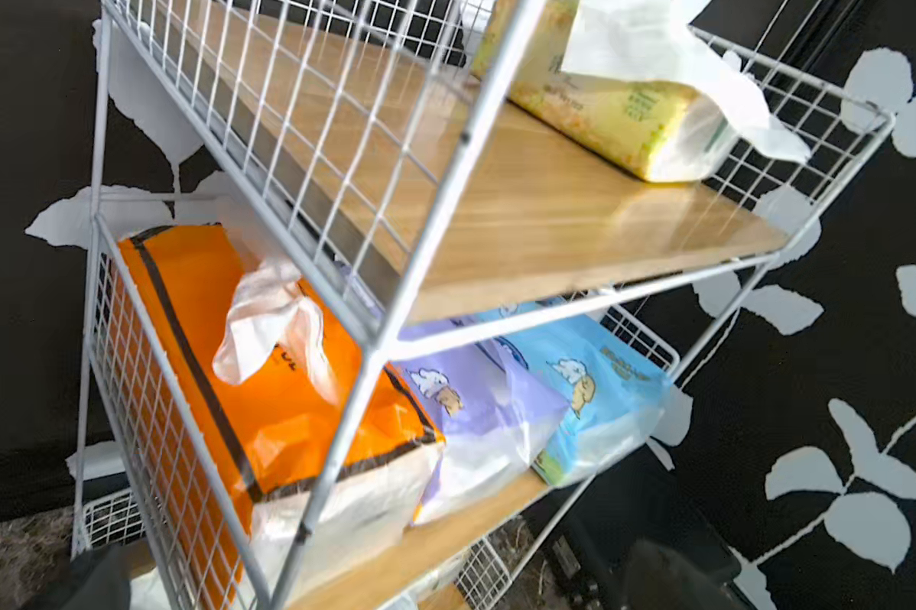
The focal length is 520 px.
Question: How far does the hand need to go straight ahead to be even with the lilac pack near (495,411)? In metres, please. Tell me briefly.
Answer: About 0.135 meters, forward only.

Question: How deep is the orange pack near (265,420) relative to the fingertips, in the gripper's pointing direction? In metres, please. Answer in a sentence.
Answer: I'd say 0.077 meters.

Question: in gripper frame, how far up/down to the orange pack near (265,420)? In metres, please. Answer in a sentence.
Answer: Go 0.033 meters down.

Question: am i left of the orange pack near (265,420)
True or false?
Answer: False.

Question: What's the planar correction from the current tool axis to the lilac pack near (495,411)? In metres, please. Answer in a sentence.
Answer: Move the gripper 0.052 meters right and 0.079 meters down.

